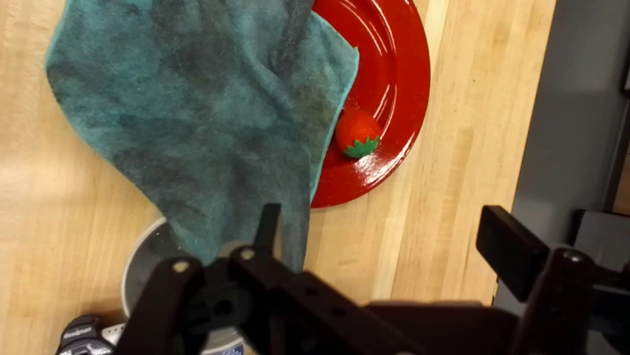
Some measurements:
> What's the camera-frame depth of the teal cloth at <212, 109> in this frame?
The estimated depth of the teal cloth at <212, 109> from the camera is 29.6 cm.
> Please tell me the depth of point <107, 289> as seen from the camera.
In camera coordinates, point <107, 289> has a depth of 31.3 cm.
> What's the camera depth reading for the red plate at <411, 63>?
In camera coordinates, the red plate at <411, 63> has a depth of 37.7 cm.
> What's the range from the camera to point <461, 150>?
The distance between the lens and point <461, 150> is 44.1 cm.
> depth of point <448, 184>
From the look of it, point <448, 184> is 43.9 cm from the camera.
